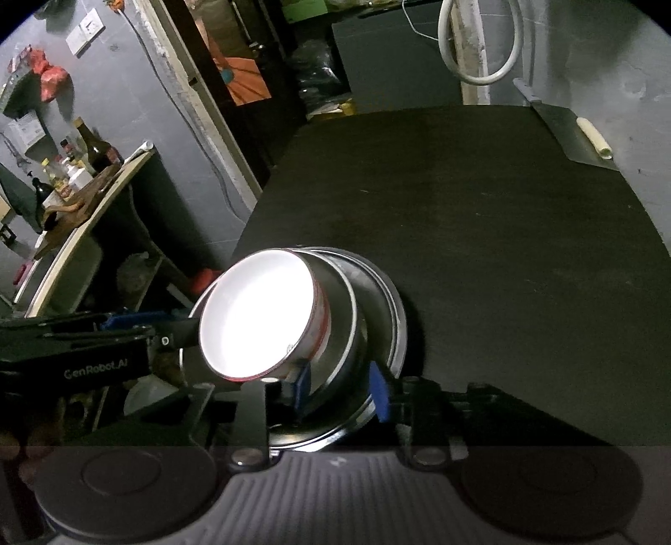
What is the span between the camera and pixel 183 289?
4.107 ft

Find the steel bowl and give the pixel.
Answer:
[339, 335]

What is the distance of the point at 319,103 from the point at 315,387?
171.0cm

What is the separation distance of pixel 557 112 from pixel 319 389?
1.735ft

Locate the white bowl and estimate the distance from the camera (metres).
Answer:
[256, 314], 0.172 metres

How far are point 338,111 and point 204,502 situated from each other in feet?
5.705

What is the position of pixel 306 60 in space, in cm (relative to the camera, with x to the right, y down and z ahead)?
(-19.0, -129.7, 138.0)

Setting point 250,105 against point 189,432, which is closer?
point 189,432

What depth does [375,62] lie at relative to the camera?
87.5cm

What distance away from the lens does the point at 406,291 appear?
25.1 centimetres

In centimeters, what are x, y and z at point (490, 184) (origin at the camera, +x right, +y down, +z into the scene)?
(16.5, -11.7, 29.9)

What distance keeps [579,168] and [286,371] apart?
15.75 inches

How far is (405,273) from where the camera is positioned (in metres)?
0.262

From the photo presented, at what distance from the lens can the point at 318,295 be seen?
0.158 meters

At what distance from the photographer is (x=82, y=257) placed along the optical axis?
706 mm

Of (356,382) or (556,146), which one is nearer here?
(356,382)

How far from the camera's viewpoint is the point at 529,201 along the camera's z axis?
0.889 ft

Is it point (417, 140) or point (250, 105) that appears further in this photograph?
point (250, 105)

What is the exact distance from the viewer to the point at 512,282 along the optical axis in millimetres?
227
